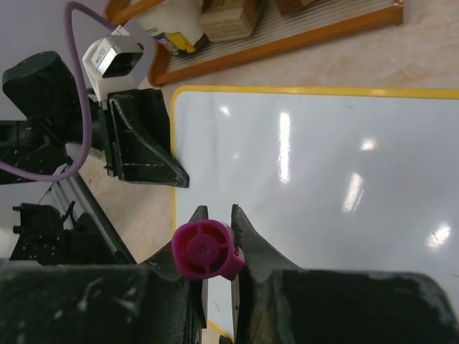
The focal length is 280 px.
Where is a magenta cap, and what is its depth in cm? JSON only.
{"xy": [204, 252], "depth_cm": 7.3}
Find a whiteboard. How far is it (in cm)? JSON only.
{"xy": [345, 178], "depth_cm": 20.0}
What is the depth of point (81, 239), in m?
0.498
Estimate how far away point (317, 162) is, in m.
0.212
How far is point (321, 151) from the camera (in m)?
0.208
